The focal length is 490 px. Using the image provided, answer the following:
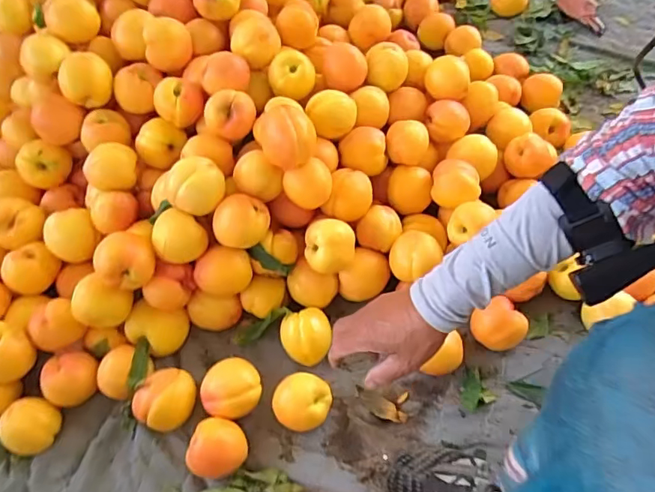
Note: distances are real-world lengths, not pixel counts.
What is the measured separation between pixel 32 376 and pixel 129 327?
0.450ft

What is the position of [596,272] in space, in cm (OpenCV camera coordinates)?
(20.9, 2.1, 37.9)

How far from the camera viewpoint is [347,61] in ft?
2.129

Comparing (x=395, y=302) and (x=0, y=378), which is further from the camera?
(x=0, y=378)

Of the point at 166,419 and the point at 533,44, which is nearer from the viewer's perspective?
the point at 166,419

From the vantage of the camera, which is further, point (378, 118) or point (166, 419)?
point (378, 118)

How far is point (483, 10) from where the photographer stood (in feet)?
3.155

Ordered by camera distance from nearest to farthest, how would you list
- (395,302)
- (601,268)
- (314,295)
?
(601,268), (395,302), (314,295)

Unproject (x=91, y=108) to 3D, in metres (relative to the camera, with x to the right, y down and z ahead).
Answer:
(-0.317, -0.184, 0.656)

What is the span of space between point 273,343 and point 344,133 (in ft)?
0.937

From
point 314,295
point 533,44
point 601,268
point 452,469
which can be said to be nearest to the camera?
point 601,268

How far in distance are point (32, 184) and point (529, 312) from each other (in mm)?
687

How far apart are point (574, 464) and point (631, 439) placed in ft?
0.076

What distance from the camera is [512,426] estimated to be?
0.561m

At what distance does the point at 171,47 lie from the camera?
62.9 centimetres

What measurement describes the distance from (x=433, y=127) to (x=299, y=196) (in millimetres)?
233

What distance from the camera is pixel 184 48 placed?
0.643 m

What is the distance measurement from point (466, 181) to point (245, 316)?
337 mm

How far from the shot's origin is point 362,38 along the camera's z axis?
778 mm

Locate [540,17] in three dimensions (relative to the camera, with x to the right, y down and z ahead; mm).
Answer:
(413, -442, 949)

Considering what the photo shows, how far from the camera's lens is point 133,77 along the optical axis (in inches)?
25.08

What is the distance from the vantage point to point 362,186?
0.621 metres

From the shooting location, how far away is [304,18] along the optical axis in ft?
2.323
